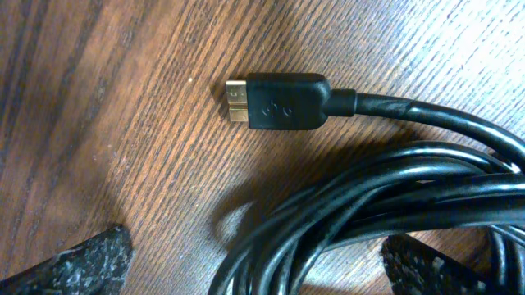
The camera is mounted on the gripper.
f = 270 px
Checking: how far is the gold-tipped plug located at (235, 86) from my camera right now? No need to be exact.
76 millimetres
Shift the hand to face the gold-tipped plug located at (235, 86): how much over and up or down? No need to be exact.
Left: 7 millimetres, up: 55 millimetres
